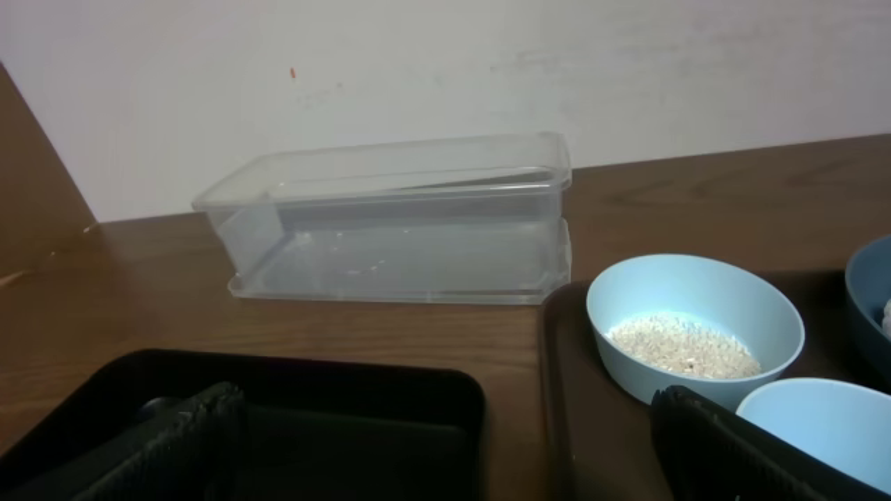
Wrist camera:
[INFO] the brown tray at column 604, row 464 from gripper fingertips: 195 mm
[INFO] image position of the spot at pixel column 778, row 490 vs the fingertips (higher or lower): lower
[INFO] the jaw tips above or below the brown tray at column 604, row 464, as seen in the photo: above
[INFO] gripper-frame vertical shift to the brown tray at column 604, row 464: 143 mm down
